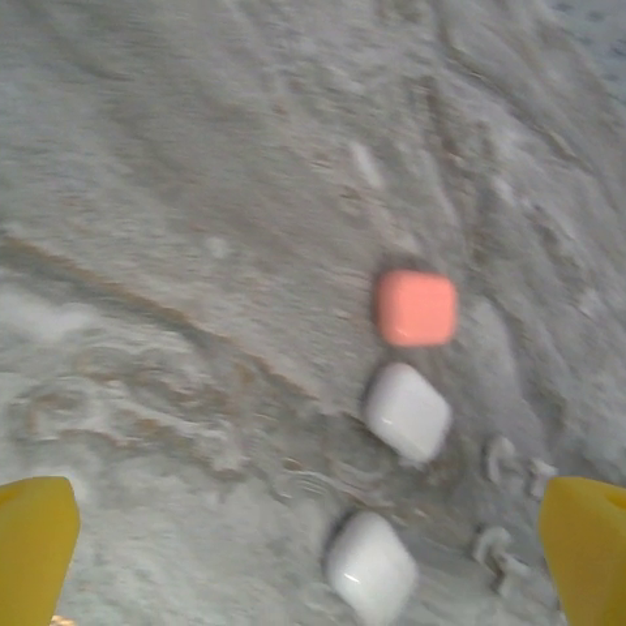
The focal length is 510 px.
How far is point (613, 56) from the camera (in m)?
0.520
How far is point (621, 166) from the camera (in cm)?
55.0
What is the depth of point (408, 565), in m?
0.282
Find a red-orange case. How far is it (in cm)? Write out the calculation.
Location: (415, 307)
Opposite edges: (416, 271), (416, 346)
Size in pixels = 346 − 271 = 75 px
Real size ≈ 4.3 cm
Distance from the camera = focal length × real size / size in pixels = 510 × 4.3 / 75 = 29.2 cm
